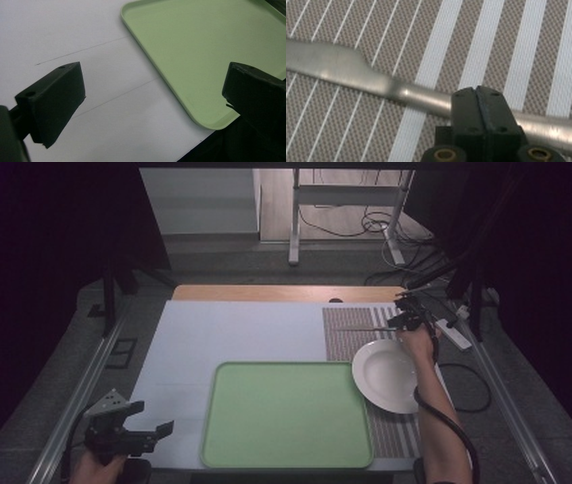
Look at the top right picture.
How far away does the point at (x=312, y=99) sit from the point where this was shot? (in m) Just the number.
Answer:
0.147
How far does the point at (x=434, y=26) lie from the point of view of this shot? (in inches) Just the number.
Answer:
6.1
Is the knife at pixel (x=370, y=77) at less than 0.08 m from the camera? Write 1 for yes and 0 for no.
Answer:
0
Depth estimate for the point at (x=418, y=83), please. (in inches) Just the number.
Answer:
5.7
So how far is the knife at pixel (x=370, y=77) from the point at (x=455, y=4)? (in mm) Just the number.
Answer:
62
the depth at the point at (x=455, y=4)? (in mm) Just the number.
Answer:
157
